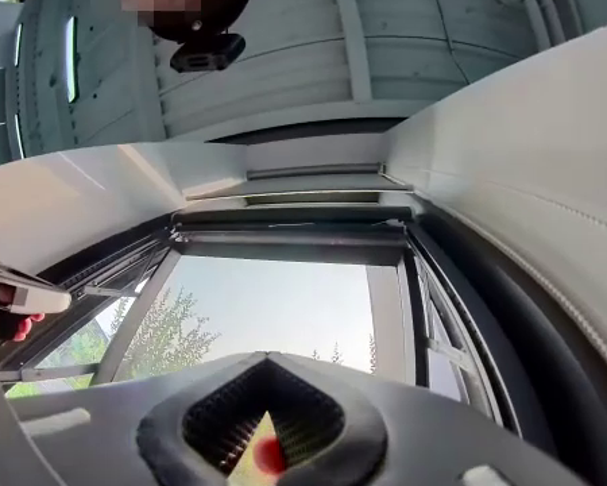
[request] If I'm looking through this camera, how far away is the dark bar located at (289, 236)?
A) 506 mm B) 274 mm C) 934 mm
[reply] A
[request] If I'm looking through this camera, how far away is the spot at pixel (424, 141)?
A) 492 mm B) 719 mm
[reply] A
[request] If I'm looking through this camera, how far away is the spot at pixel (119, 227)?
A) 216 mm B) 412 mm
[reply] B
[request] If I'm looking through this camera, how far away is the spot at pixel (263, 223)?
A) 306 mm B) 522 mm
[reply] B
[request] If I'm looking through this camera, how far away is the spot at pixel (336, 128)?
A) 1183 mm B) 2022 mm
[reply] A
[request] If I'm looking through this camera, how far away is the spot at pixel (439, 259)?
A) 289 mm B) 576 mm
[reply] A
